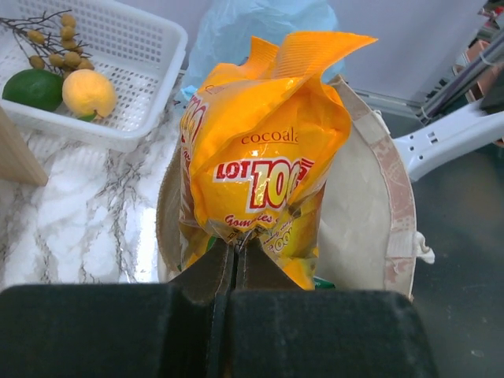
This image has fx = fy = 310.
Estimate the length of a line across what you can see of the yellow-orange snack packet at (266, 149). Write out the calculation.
True size: about 6.7 cm
Endpoints: (180, 128), (329, 165)
Size in the image = sqrt((329 - 180)^2 + (165 - 128)^2) = 154 px
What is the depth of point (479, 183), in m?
0.725
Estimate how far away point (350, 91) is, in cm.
37.9
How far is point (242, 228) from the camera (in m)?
0.117
